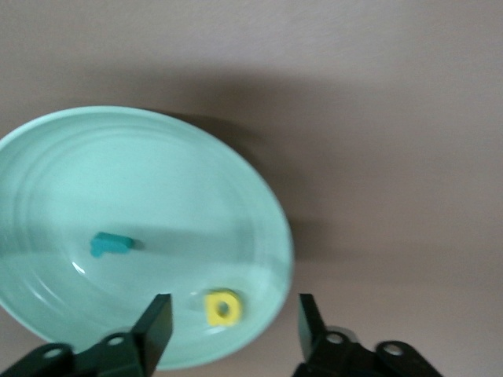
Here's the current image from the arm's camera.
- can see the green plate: yes
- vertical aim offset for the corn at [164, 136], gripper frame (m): not in view
